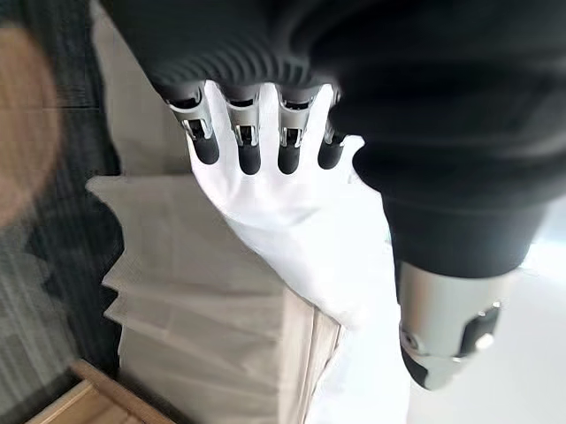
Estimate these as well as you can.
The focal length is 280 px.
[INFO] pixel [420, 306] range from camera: 0.081 m.
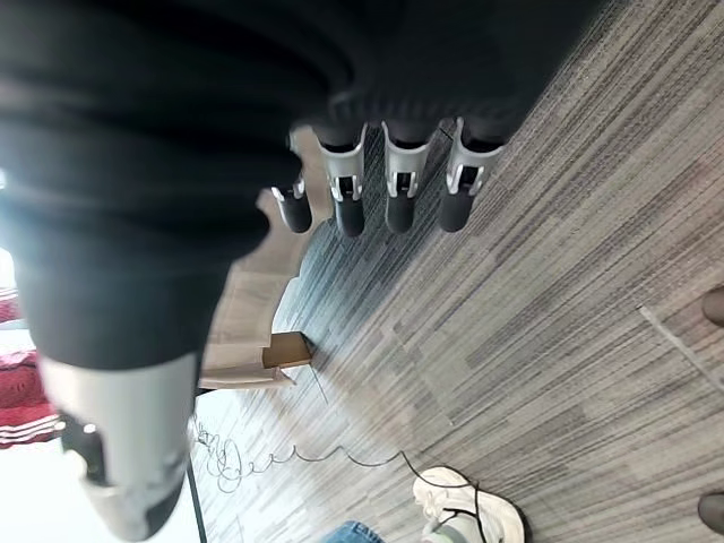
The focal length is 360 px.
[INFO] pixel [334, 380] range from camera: 1.195 m.
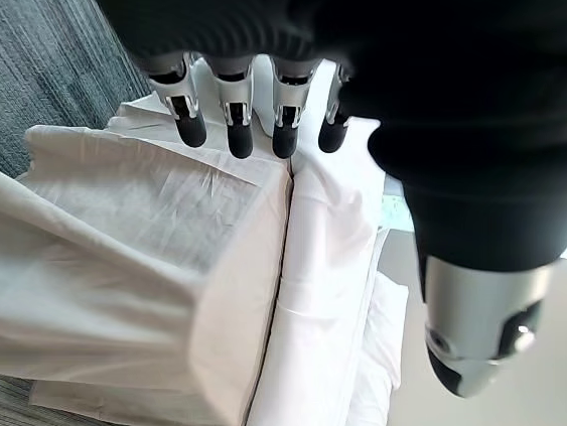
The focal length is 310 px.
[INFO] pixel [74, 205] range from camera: 0.366 m.
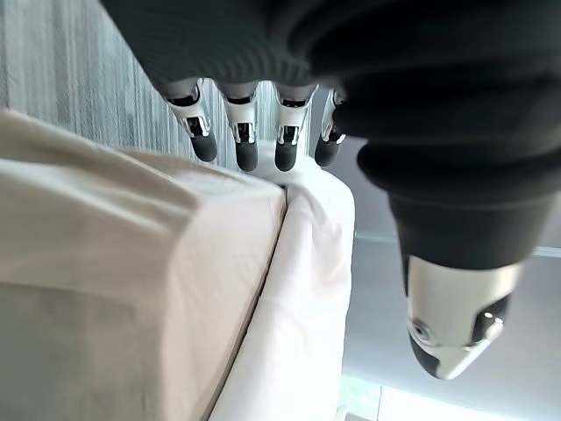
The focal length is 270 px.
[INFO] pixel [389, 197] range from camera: 0.081 m.
